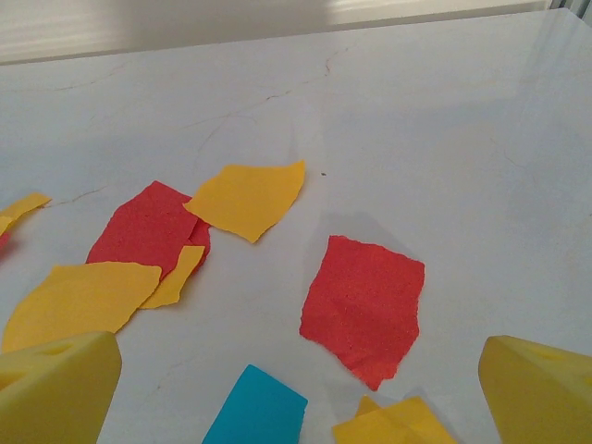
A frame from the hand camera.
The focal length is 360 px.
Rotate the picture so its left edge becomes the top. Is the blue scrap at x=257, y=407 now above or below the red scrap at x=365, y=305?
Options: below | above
above
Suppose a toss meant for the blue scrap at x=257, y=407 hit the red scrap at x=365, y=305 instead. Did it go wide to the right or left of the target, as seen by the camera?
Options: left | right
right
